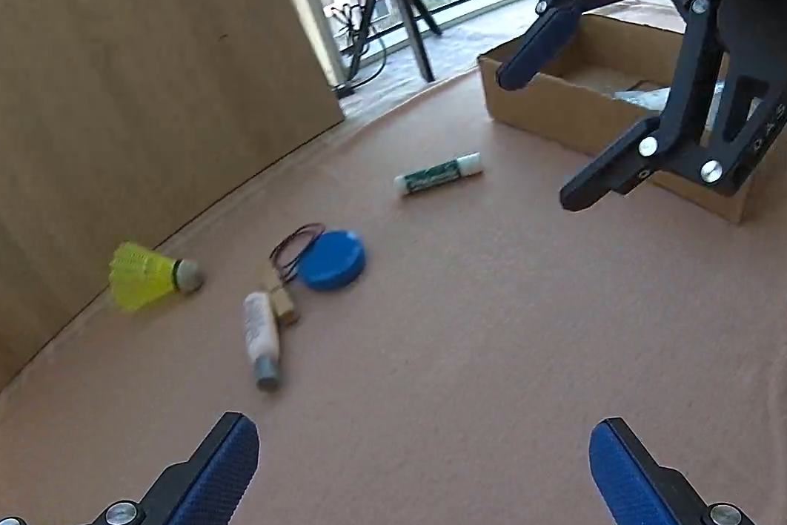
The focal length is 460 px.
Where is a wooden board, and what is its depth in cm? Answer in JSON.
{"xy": [72, 81], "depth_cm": 30.7}
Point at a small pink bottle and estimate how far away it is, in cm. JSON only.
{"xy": [261, 337], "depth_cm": 27.2}
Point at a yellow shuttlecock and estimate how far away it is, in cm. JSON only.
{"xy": [147, 277], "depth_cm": 32.8}
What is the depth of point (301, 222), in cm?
37.3
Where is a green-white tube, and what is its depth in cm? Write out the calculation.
Location: (438, 175)
Edge pixels: (397, 188), (481, 161)
Apparent span = sqrt((481 - 397)^2 + (188 - 161)^2) = 88 px
Real span: about 7.0 cm
Distance from the camera = focal length * real span / apparent span = 460 * 7.0 / 88 = 36.6 cm
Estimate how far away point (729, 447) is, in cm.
17.4
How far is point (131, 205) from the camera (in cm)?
39.0
